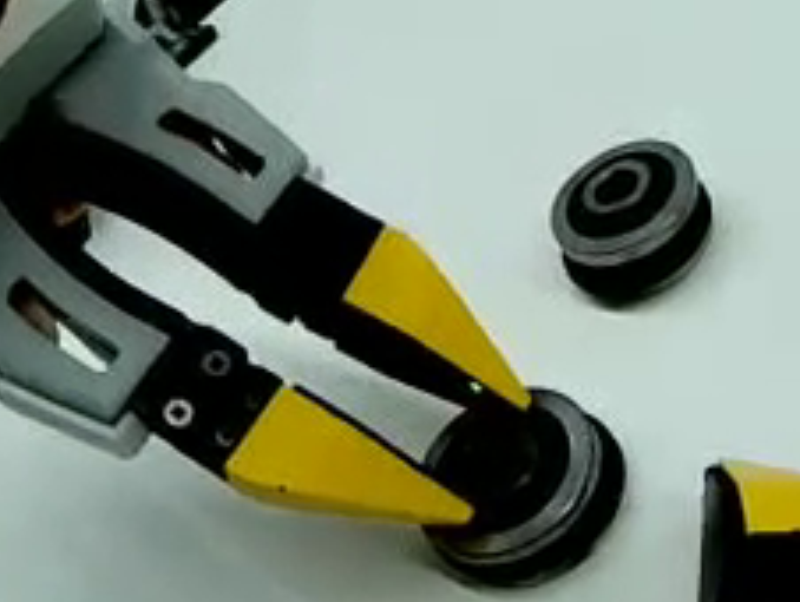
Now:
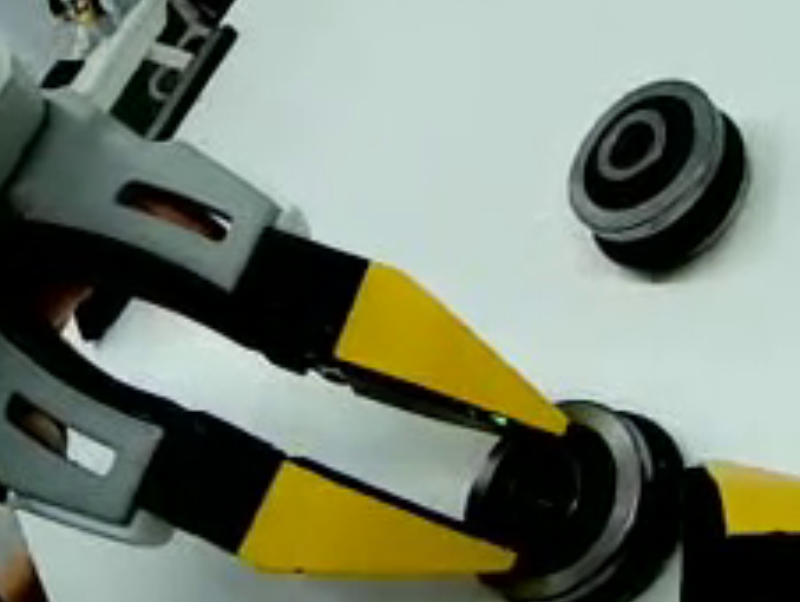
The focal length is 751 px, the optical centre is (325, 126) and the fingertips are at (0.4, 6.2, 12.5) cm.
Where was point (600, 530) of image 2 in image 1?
[544, 504]
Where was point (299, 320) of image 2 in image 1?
[310, 266]
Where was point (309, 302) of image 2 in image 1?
[325, 251]
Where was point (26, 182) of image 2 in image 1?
[71, 88]
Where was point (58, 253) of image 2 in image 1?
[85, 161]
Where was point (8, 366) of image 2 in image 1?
[18, 253]
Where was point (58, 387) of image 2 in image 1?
[67, 281]
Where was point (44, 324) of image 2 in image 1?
[52, 224]
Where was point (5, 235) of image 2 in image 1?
[36, 133]
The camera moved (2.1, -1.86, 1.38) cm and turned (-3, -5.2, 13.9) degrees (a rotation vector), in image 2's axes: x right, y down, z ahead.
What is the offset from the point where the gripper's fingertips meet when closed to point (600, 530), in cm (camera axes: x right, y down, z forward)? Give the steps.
Same point in image 1: (544, 504)
Lens distortion: too large to triangulate
Depth ≈ 10.9 cm
Right of the camera ≈ 4.7 cm
Down from the camera ≈ 6.9 cm
From the fingertips = (right, down, depth) − fingertips = (4.7, 6.9, 10.9) − (0.4, 6.2, 12.5) = (4.3, 0.7, -1.6) cm
If I closed now, would that point be between the fingertips? maybe
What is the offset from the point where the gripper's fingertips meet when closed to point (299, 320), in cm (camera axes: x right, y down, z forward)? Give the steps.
Same point in image 1: (310, 266)
Lens distortion: small
With the camera's turn undone = (310, 266) rotated by (3, 5.2, -13.9) degrees = (407, 218)
Disparity in x = 407 − 299 = 108 px
Pixels from centre = 407 − 325 = 82 px
Depth = (focal length × move right − pixels from centre × move ahead) ÷ disparity = (751 × 2.1 − 82 × 1.38) ÷ 108 = (1577.1 − 113.16) ÷ 108 = 1463.94 ÷ 108 = 13.6 cm
Right of the camera = (x − centre x) × depth ÷ focal length = (299 − 325) × 13.6 ÷ 751 = -0.5 cm
Down from the camera = (y − centre y) × depth ÷ focal length = (320 − 126) × 13.6 ÷ 751 = 3.5 cm
From the fingertips = (right, down, depth) − fingertips = (-0.5, 3.5, 13.6) − (0.4, 6.2, 12.5) = (-0.9, -2.7, 1.1) cm
If I closed now, would that point be between the fingertips? no
